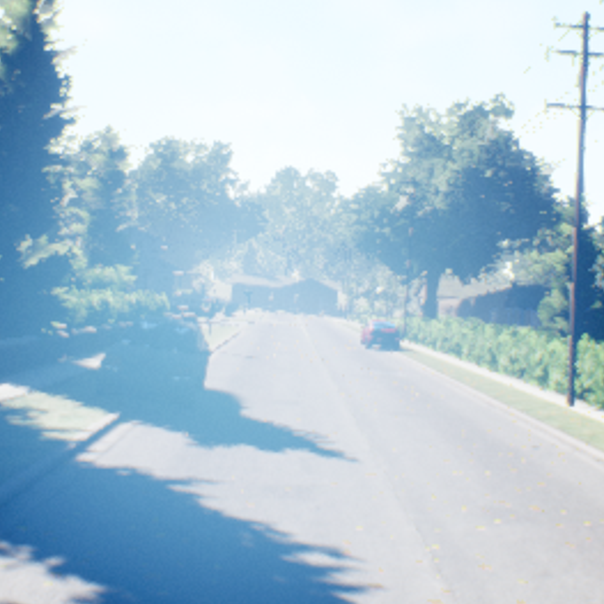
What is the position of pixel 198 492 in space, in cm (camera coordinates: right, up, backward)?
(-126, -220, -913)

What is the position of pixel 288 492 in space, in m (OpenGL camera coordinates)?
(-0.20, -2.29, -9.57)

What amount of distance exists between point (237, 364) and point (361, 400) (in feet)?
24.8

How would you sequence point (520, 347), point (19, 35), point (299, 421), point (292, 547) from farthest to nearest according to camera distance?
point (520, 347) → point (19, 35) → point (299, 421) → point (292, 547)

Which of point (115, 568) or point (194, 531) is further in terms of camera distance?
point (194, 531)

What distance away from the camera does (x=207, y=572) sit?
666 centimetres

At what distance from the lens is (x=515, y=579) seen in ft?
24.2

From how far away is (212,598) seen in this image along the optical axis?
615cm

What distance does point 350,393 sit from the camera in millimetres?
20505

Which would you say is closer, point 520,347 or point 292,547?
point 292,547

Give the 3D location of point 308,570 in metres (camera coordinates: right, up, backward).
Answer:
(0.04, -2.34, -6.98)

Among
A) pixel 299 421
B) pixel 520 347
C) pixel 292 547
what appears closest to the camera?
pixel 292 547

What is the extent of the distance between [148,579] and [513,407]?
15.6 meters

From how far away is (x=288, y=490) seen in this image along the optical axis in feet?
31.8

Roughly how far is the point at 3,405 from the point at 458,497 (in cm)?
768

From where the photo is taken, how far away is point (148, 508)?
830cm

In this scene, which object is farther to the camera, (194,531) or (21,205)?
(21,205)

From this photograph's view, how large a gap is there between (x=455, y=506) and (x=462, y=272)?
2633 inches

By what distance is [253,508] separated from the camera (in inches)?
343

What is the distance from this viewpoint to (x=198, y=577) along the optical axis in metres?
6.54

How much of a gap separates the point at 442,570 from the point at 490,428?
392 inches

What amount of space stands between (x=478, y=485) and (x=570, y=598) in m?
4.06

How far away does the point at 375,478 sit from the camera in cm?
1084
